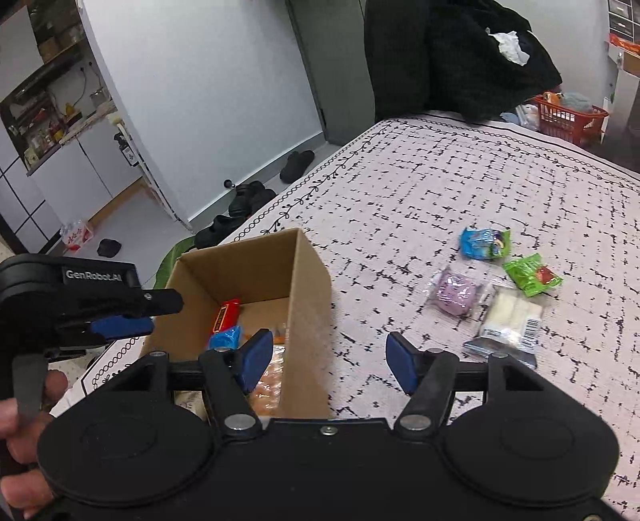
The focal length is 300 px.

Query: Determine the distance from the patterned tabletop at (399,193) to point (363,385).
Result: 274 millimetres
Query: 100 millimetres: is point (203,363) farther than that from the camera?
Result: No
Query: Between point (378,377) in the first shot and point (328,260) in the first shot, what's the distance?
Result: 162 millimetres
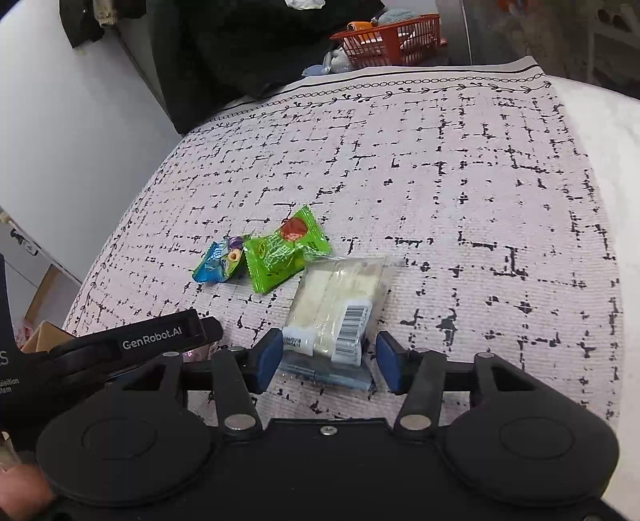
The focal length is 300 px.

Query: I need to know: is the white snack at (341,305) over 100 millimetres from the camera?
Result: Yes
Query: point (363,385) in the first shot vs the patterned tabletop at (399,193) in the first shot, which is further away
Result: The patterned tabletop at (399,193) in the first shot
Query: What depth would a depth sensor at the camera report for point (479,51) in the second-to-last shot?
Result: 437 millimetres
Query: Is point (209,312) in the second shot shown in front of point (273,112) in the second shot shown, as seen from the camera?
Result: Yes
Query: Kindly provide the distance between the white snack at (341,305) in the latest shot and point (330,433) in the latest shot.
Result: 87 millimetres
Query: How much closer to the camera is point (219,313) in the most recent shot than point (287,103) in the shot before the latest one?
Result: 1151 millimetres
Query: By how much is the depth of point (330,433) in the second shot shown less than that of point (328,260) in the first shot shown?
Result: 312 millimetres
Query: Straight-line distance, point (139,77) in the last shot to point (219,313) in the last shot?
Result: 1527 millimetres
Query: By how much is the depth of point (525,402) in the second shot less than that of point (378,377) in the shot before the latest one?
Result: 198 millimetres
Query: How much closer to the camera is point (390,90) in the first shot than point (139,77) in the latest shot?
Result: 507 millimetres
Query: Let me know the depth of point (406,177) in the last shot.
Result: 231 millimetres
